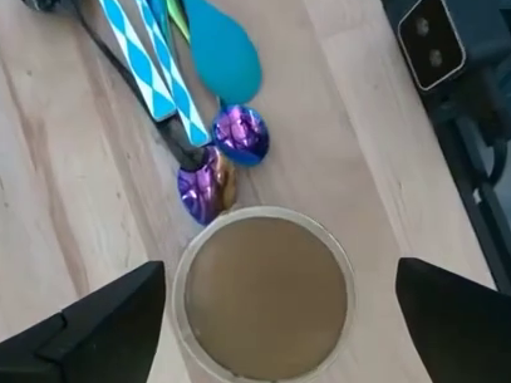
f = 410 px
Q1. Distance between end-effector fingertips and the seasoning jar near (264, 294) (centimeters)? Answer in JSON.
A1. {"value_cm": 1.5}

